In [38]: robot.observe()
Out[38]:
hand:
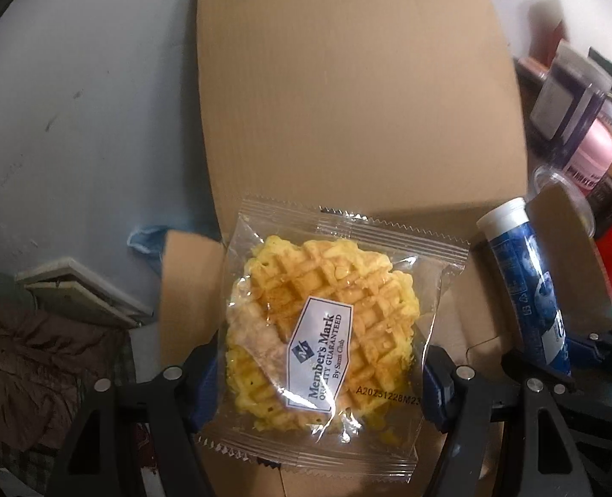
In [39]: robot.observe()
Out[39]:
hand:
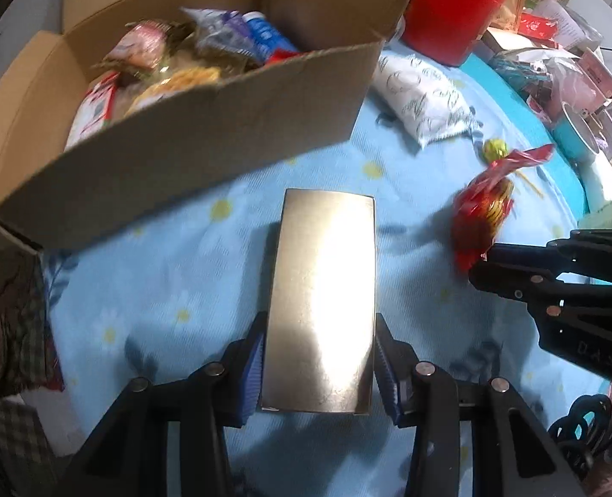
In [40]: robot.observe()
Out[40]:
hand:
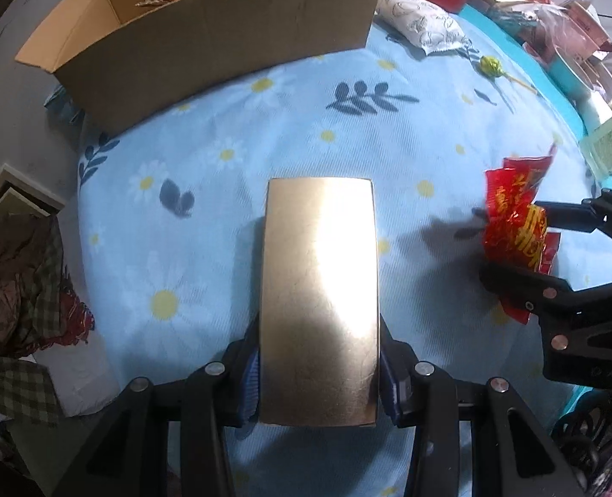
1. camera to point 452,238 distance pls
13.4 cm
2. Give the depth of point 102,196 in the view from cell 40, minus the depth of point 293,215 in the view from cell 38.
2.1 cm
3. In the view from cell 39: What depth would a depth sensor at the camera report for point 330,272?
10.7 cm
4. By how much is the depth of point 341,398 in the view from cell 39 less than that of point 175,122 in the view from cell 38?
14.6 cm
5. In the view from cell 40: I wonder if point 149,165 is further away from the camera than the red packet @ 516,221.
yes
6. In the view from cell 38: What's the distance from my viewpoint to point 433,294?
9.7 cm
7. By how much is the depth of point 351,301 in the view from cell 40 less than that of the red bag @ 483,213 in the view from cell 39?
3.0 cm
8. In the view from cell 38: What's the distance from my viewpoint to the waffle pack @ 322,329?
8.9 cm
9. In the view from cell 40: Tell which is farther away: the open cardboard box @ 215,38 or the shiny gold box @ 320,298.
the open cardboard box
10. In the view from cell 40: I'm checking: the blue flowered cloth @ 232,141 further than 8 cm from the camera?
yes
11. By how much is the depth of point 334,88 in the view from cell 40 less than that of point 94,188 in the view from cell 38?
11.7 cm
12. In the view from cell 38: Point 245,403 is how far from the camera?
8.0 cm
